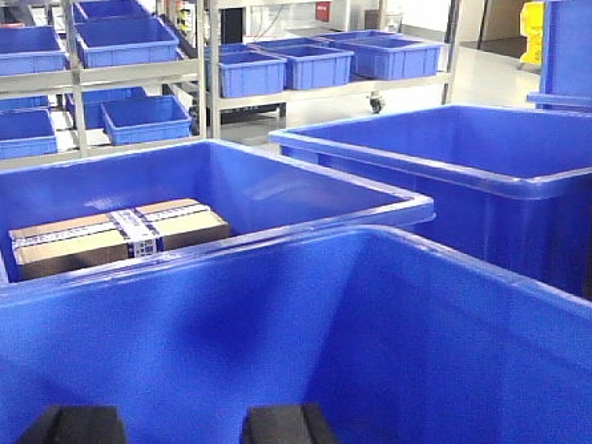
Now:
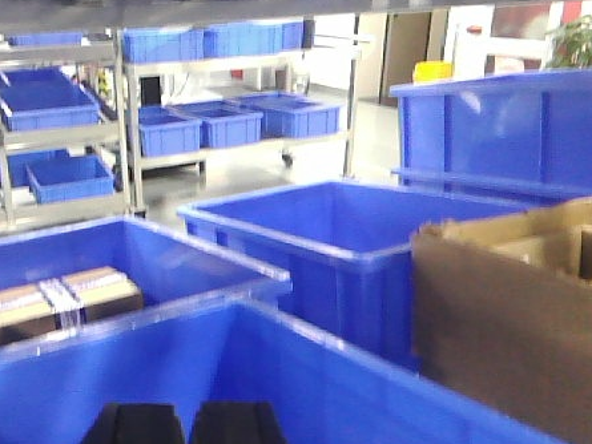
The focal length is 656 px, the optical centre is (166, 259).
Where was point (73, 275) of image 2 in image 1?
[149, 206]
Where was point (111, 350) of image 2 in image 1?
[198, 280]
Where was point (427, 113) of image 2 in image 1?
[583, 24]
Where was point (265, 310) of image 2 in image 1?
[406, 237]
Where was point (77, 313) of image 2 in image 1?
[154, 242]
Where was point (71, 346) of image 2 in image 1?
[147, 272]
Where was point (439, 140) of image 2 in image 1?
out of view
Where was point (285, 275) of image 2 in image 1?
[427, 199]
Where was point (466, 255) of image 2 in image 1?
out of view
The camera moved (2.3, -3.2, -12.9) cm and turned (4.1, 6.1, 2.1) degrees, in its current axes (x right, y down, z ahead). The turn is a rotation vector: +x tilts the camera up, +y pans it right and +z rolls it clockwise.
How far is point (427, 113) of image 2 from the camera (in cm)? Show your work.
Same point in image 1: (583, 24)
Lens distortion: small
Without the rotation = (583, 24) rotated by (-4.1, -6.1, -2.1) degrees = (476, 75)
Parallax in x = 476 − 427 = 49 px
Pixels from centre = 476 − 166 = 310 px
Depth = (focal length × move right − pixels from centre × move ahead) / parallax = (656 × 2.3 − 310 × (-12.9)) / 49 = (1508.8 − (-3999)) / 49 = 5507.8 / 49 = 112.4 cm
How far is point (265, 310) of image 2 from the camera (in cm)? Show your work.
Same point in image 1: (406, 237)
Lens distortion: small
Without the rotation = (406, 237) rotated by (-4.1, -6.1, -2.1) degrees = (329, 277)
Parallax in x = 329 − 265 = 64 px
Pixels from centre = 329 − 166 = 163 px
Depth = (focal length × move right − pixels from centre × move ahead) / parallax = (656 × 2.3 − 163 × (-12.9)) / 64 = (1508.8 − (-2102.7)) / 64 = 3611.5 / 64 = 56.4 cm
